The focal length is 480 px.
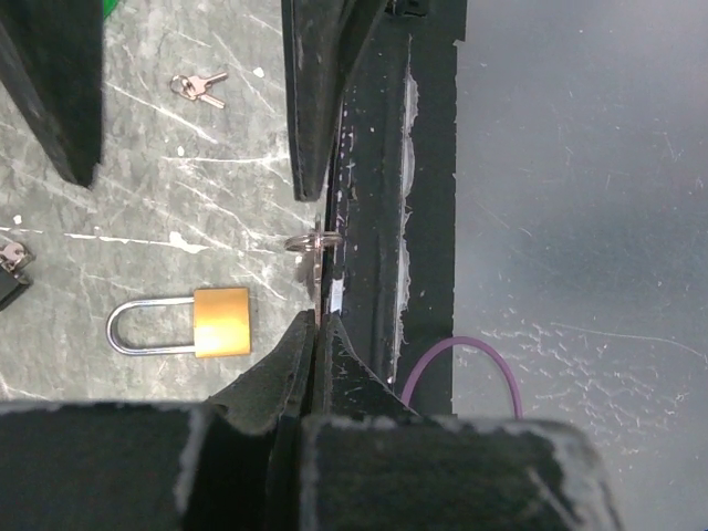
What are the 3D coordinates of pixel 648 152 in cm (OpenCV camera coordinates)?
(32.9, -12.7, 53.9)

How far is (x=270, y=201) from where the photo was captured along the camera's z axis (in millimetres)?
433

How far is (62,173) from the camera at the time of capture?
0.393ft

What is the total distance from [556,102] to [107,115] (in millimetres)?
449

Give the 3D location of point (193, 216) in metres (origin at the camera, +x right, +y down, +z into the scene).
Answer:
(-0.141, -0.043, 0.415)

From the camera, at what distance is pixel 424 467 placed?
0.104 ft

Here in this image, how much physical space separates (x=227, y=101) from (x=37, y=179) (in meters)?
0.175

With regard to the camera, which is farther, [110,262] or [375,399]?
[110,262]

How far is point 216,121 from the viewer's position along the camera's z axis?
0.432 meters

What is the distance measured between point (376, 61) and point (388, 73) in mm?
17

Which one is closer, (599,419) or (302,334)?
(302,334)

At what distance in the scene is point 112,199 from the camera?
40.1 cm

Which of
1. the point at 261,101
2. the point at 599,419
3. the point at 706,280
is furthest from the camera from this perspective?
the point at 706,280

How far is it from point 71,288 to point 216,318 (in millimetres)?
121

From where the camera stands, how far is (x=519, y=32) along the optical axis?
20.48 inches

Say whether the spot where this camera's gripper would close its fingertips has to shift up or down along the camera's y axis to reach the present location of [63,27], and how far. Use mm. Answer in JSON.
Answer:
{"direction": "up", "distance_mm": 76}

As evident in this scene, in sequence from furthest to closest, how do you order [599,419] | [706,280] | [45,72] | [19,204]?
[706,280] > [599,419] > [19,204] > [45,72]

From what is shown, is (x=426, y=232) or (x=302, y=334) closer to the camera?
(x=302, y=334)

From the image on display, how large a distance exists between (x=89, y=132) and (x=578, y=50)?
0.559 metres

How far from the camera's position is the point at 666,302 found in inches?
20.28

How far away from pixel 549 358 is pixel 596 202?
176 millimetres

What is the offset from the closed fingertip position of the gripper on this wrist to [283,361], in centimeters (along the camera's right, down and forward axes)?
(-0.5, 0.2, -4.8)

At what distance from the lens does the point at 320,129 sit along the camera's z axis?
0.352 ft

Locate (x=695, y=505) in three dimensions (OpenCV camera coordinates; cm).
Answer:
(34.6, 24.3, 48.7)

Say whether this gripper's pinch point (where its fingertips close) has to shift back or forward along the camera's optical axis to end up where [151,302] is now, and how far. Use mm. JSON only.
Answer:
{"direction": "forward", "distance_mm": 240}

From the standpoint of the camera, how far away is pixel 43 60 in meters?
0.107

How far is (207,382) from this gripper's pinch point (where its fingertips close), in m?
0.285
